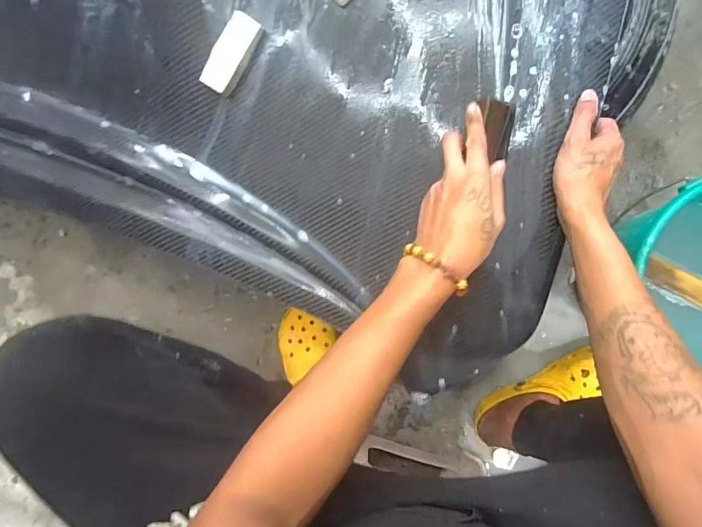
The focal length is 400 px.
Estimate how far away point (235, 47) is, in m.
0.448
